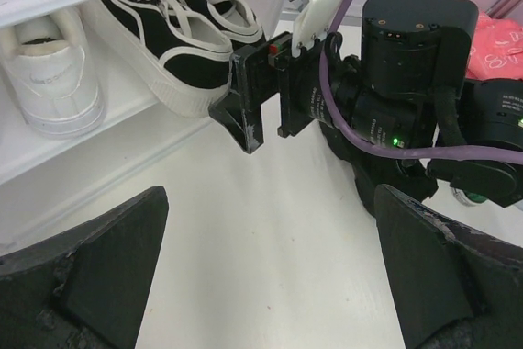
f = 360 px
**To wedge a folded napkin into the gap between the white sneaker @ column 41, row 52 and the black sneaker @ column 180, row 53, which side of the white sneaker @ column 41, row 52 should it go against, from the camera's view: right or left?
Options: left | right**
right

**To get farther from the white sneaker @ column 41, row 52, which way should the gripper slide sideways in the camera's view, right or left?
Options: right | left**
right

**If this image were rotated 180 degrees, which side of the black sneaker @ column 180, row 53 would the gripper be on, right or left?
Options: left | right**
left

